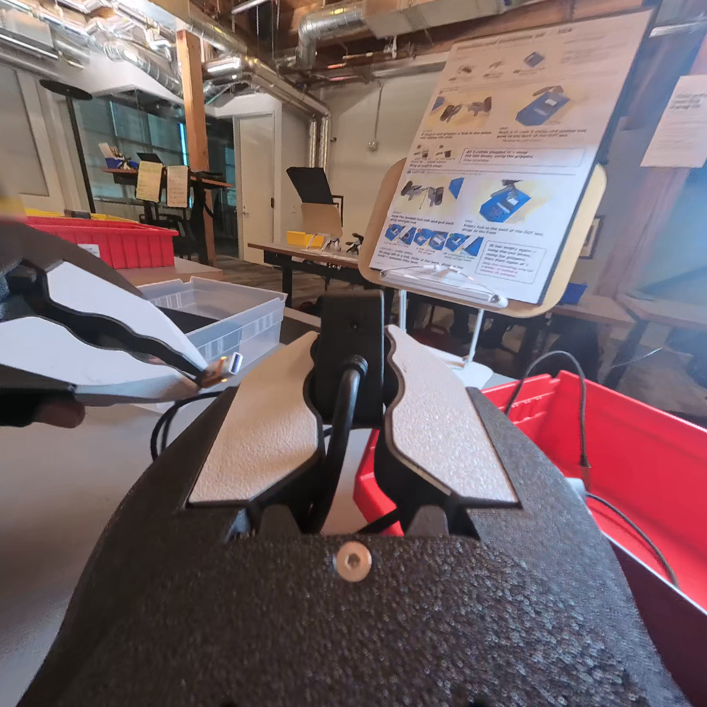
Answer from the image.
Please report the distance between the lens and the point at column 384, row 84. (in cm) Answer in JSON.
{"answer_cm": 425.1}
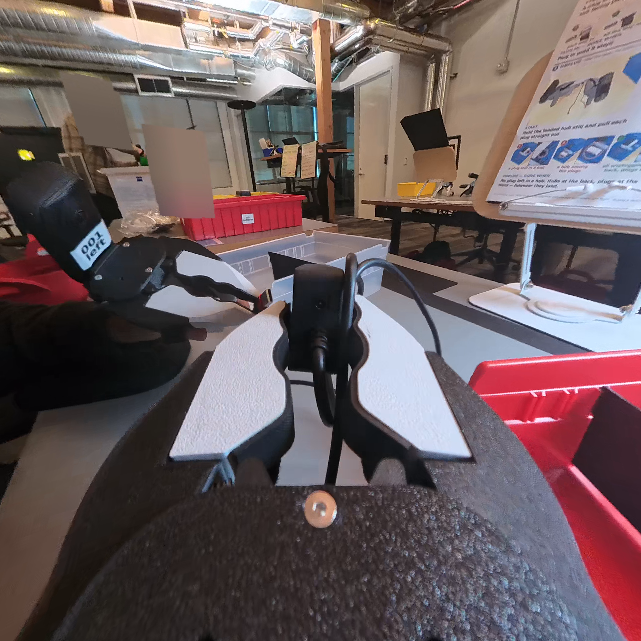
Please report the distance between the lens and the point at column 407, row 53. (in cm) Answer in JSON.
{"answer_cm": 394.4}
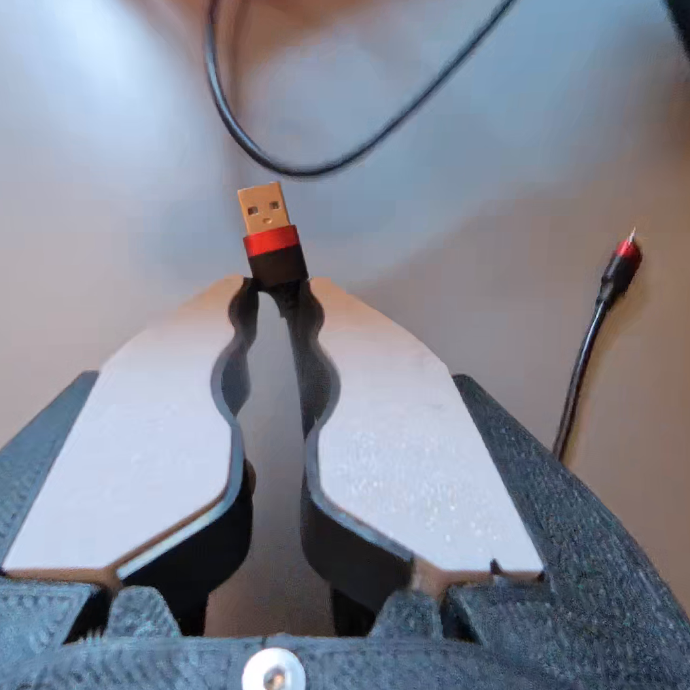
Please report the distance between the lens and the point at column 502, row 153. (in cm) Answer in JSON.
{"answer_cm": 22.1}
